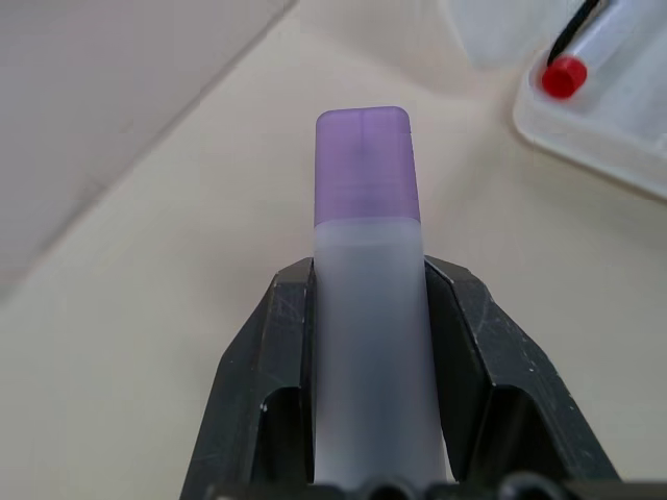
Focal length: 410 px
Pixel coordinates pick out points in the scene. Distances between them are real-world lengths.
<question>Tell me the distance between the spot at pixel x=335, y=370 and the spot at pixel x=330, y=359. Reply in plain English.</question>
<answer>Somewhere around 0.2 centimeters.</answer>
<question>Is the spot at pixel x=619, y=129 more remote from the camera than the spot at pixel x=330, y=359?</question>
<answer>Yes</answer>
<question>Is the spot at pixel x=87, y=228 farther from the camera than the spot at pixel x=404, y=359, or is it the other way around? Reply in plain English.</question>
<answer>That's the spot at pixel x=87, y=228.</answer>
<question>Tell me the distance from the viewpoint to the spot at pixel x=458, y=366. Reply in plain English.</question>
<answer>Its depth is about 6.7 centimeters.</answer>
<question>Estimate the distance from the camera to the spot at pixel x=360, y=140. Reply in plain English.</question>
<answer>About 9.7 centimeters.</answer>
